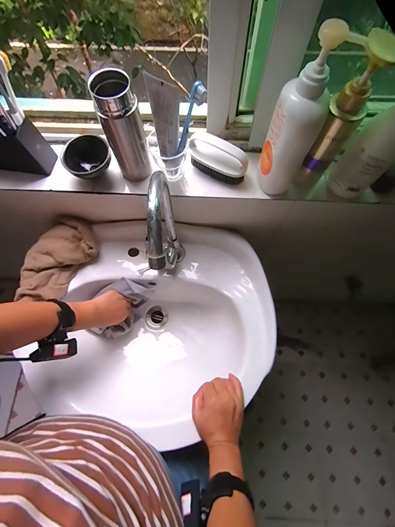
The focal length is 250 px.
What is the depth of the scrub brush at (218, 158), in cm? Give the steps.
Edges: (189, 143), (246, 172)
True span across the view ≈ 12.1 cm
Apparent span = √((246 - 189)² + (172 - 143)²) = 64 px
Distance = focal length × true span / apparent span = 250 × 12.1 / 64 = 47.3 cm
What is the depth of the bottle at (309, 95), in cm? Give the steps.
Edges: (333, 17), (274, 195)
True span across the view ≈ 27.6 cm
Apparent span = √((333 - 274)² + (195 - 17)²) = 188 px
Distance = focal length × true span / apparent span = 250 × 27.6 / 188 = 36.7 cm
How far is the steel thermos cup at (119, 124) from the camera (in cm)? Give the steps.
Edges: (102, 68), (143, 179)
True span across the view ≈ 19.7 cm
Apparent span = √((143 - 102)² + (179 - 68)²) = 118 px
Distance = focal length × true span / apparent span = 250 × 19.7 / 118 = 41.7 cm
